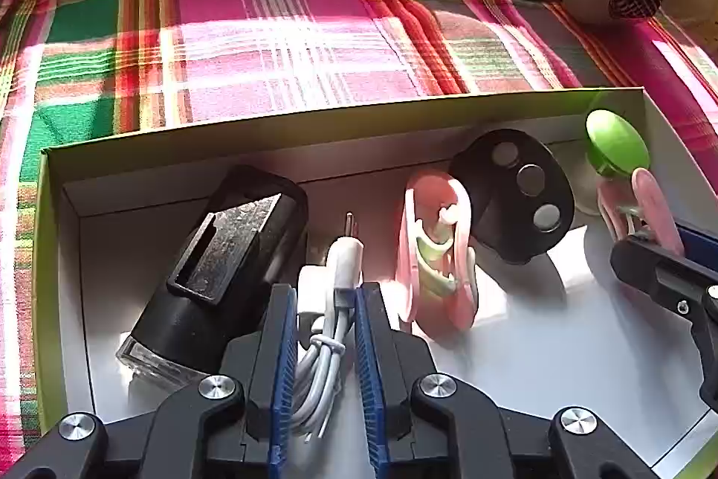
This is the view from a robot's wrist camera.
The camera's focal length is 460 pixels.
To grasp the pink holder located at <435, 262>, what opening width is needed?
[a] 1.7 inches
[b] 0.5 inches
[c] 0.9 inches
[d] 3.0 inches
[c]
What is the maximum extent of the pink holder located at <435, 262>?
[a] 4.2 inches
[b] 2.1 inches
[b]
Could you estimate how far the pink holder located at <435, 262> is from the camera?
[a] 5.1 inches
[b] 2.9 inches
[a]
